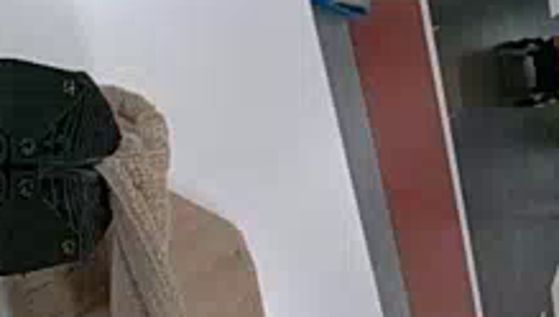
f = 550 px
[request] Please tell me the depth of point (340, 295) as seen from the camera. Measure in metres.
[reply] 0.61
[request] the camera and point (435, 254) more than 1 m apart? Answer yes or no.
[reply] Yes.
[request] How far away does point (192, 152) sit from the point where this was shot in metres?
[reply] 0.45
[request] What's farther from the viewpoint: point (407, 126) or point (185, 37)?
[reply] point (407, 126)
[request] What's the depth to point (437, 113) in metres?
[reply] 3.05
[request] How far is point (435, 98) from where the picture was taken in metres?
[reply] 3.01
